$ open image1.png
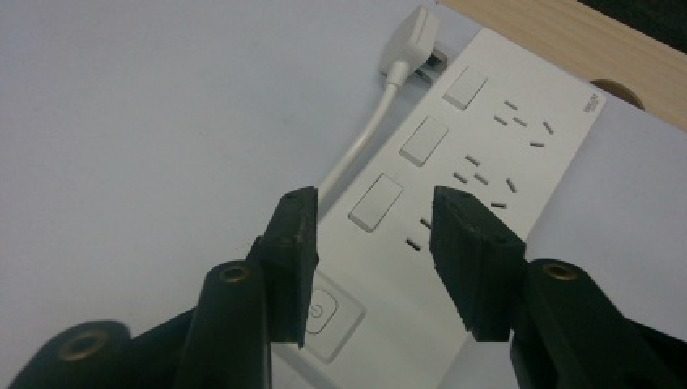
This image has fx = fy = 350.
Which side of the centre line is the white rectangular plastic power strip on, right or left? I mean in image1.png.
right
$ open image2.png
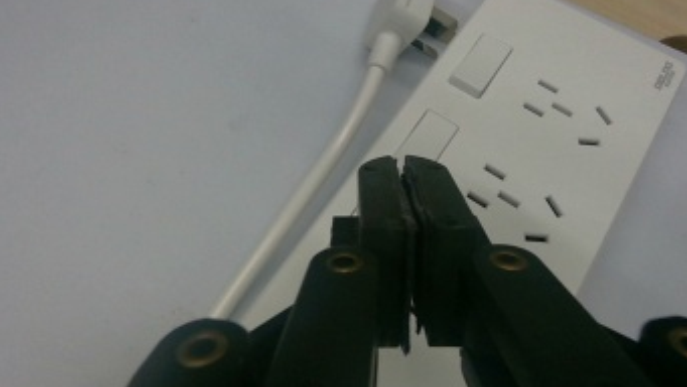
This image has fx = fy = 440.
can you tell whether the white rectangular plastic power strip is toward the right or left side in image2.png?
right
